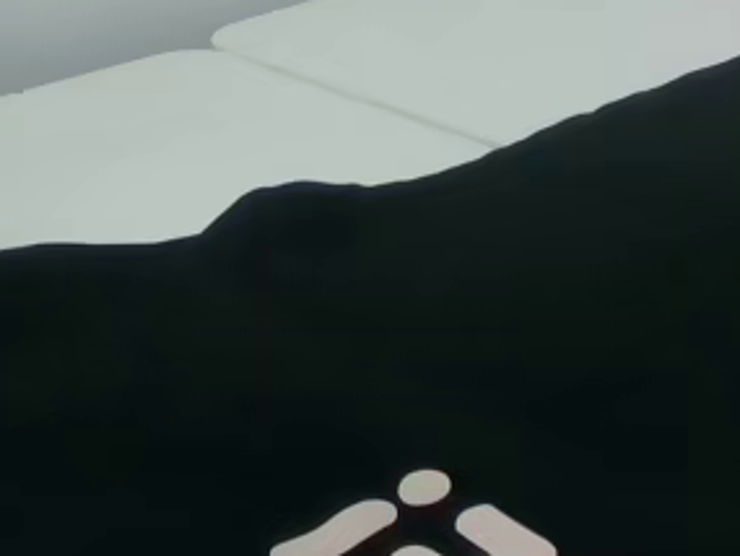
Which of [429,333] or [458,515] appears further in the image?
[429,333]

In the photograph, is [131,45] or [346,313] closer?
[346,313]

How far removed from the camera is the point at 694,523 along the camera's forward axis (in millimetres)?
391

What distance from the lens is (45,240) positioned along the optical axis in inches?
23.71

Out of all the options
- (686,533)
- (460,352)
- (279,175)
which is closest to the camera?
(686,533)

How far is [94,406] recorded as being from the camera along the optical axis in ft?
1.51

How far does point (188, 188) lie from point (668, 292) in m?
0.22

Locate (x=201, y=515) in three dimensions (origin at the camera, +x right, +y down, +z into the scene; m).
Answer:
(-0.044, 0.062, 0.409)

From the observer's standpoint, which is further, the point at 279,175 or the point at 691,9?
the point at 691,9

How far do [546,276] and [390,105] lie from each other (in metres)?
0.21

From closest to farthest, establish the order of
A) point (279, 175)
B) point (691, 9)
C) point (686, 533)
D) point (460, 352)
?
point (686, 533)
point (460, 352)
point (279, 175)
point (691, 9)

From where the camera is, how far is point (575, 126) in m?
0.65

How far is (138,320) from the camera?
50.7cm

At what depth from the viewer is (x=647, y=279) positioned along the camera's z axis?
51.7 centimetres

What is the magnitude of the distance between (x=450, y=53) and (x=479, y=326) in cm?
30.9

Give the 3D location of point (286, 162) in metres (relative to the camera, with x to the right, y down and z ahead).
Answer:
(-0.035, -0.049, 0.658)

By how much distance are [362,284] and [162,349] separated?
74 mm

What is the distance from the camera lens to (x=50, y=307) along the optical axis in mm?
520

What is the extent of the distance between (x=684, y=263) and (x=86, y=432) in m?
0.20

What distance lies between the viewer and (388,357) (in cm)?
47.9

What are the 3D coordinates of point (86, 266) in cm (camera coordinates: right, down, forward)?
(-9.9, -0.4, 54.5)

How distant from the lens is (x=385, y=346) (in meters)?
0.49

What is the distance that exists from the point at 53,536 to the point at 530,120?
339 mm
